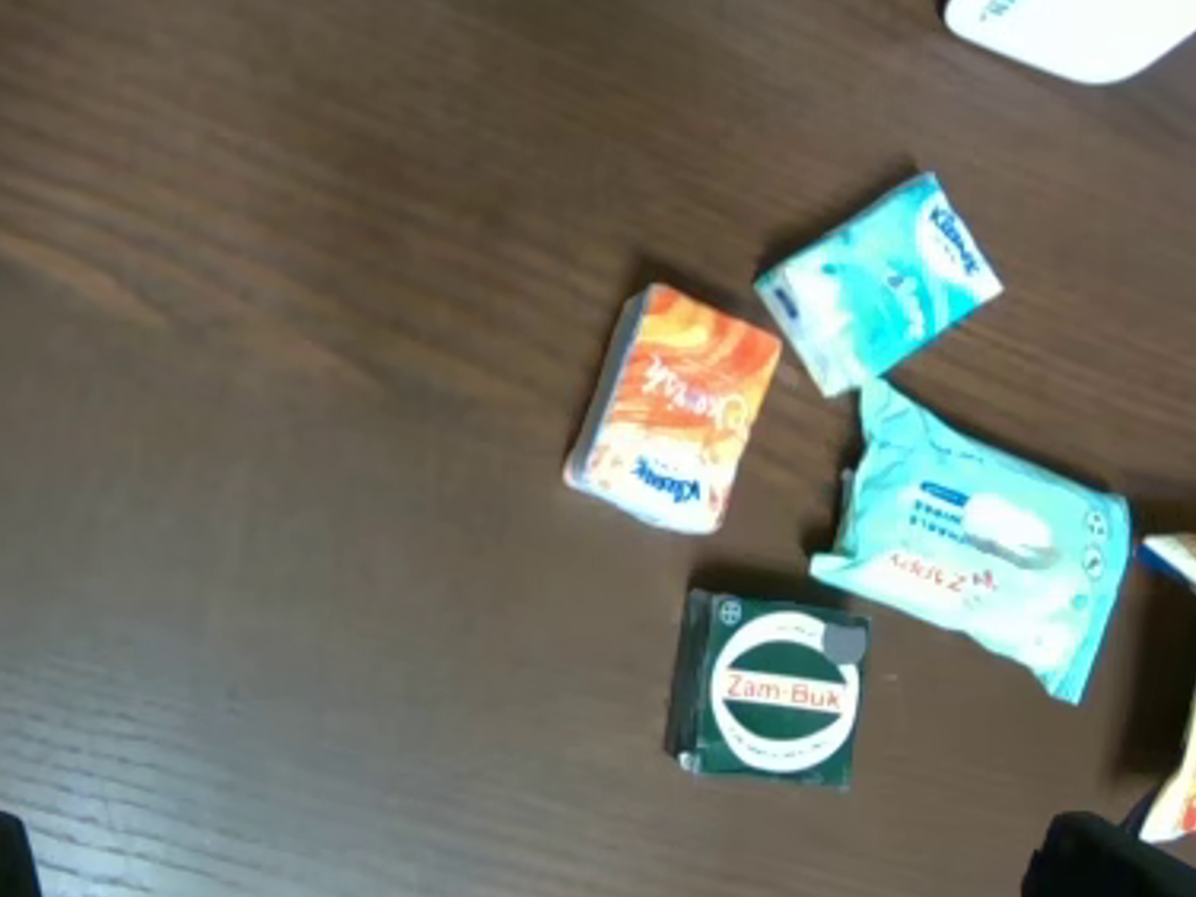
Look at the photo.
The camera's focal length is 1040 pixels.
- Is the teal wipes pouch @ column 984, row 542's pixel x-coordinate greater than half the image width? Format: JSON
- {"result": "yes"}
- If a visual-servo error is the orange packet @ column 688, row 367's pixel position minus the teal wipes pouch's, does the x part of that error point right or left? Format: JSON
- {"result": "left"}
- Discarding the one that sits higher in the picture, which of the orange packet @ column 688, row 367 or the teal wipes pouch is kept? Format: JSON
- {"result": "the teal wipes pouch"}
